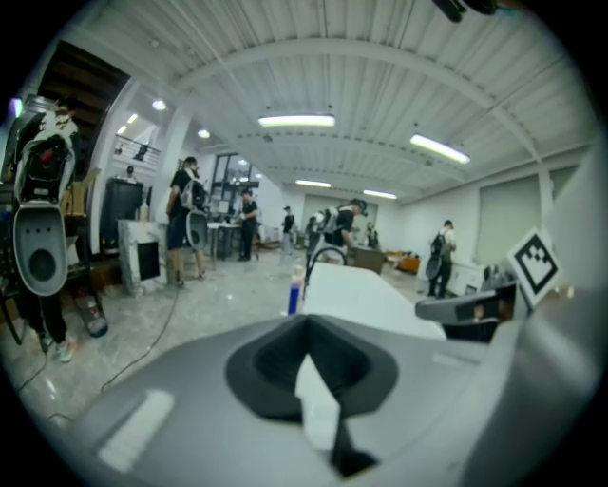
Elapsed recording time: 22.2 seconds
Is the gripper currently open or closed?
It cannot be clearly determined from this view whether the gripper is open or closed.
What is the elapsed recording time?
22.2 seconds
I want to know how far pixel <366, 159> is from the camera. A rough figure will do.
3.1 m
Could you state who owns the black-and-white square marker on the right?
The owner of the marker cannot be determined from the photo.
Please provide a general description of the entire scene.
The photo is a fisheye view of a spacious indoor room with a white ribbed ceiling, bright light fixtures and a shiny floor. Several people, many in dark clothing, stand around the room, and some carry equipment on their bodies. A grey device fills the foreground, and a black-and-white square marker is visible on the right.
